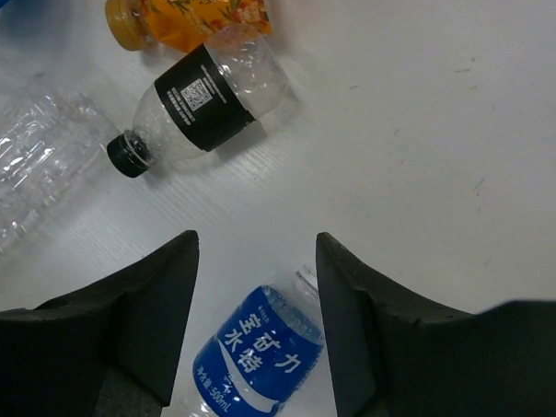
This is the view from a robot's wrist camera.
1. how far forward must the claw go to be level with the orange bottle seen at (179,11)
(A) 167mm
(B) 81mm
A
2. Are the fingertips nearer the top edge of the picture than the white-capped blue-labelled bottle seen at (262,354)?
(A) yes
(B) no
A
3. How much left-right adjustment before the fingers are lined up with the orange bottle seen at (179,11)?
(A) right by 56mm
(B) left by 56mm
B
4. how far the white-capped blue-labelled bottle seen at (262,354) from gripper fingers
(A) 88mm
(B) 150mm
A
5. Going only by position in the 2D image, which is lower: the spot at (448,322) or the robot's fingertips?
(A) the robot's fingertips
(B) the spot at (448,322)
B
